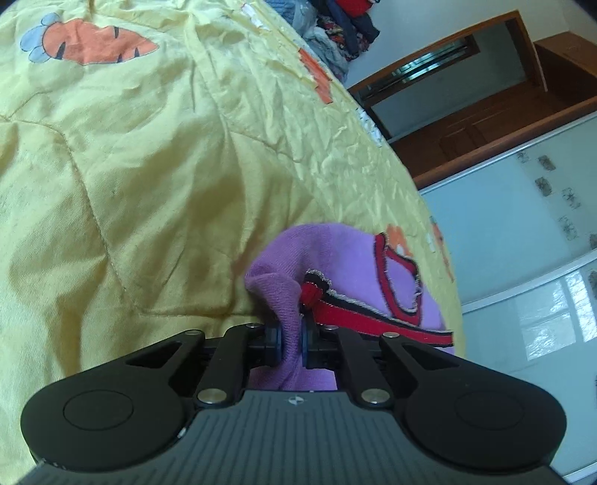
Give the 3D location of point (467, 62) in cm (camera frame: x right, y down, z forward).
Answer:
(228.6, -247.4, 251.7)

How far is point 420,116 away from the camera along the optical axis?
3338mm

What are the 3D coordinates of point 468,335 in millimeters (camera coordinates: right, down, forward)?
(646, 319, 854)

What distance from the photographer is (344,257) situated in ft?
0.77

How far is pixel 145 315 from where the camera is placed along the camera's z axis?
0.335ft

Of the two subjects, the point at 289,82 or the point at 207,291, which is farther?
the point at 289,82

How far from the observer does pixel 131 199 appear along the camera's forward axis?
110 millimetres

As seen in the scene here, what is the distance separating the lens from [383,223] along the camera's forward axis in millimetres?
372

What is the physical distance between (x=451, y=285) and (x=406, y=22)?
2032 millimetres

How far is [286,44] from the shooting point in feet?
1.16

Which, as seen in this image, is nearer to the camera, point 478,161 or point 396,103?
point 478,161

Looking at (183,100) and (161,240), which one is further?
(183,100)

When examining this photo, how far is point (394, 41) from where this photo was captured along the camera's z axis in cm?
161.5

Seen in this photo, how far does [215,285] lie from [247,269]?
0.03 m

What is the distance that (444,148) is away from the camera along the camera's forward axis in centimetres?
198.9

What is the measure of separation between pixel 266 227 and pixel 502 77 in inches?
168.22

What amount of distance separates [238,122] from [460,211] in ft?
4.38
